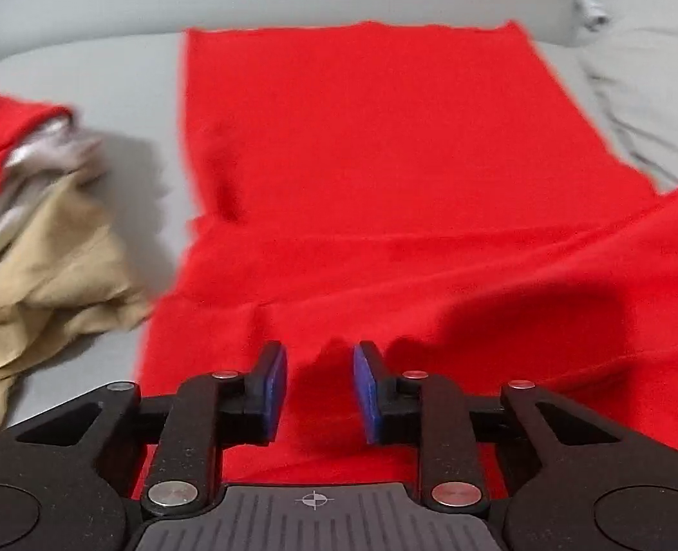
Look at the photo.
(1) What's the depth of pixel 228,271 in this frame? Reply in plain English.
Solution: 9.1 inches, roughly.
(2) What's the depth of pixel 441,4 in this frame? Reply in plain English.
Solution: 20.6 inches, roughly.
(3) What's the depth of pixel 205,425 in this frame? Reply in plain English.
Solution: 3.1 inches, roughly.
(4) What's the depth of pixel 506,239 in this frame? Reply in plain English.
Solution: 10.4 inches, roughly.
(5) What's the depth of pixel 349,309 in this frame? Reply in plain English.
Solution: 8.8 inches, roughly.
(6) What's the depth of pixel 240,334 in this frame? Reply in plain English.
Solution: 8.2 inches, roughly.
(7) Tell me how far into the scene pixel 431,22 sits, measured from the camera. Reply in plain English.
Solution: Pixel 431,22 sits about 21.0 inches away.
